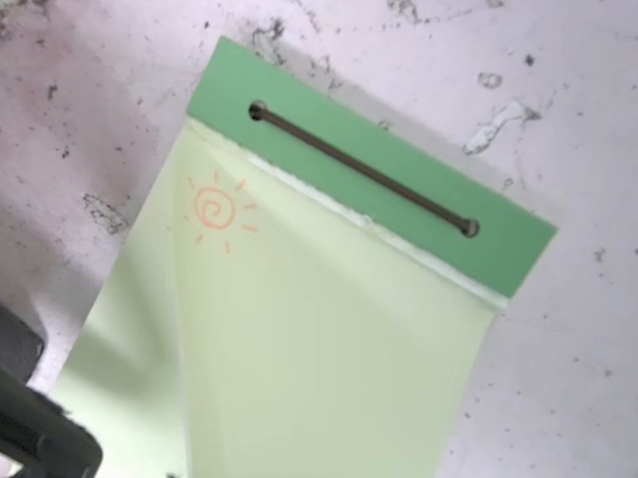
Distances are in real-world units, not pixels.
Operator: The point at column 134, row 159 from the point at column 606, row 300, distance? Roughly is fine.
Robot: 5 inches
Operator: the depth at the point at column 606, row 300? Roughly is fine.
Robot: 7 inches
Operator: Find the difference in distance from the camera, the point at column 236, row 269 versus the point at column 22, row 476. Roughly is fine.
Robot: 2 inches
